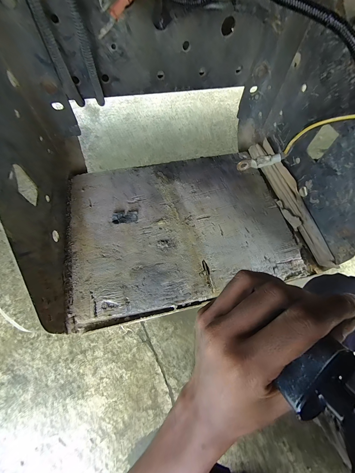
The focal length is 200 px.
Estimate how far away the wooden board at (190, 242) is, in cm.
31.5
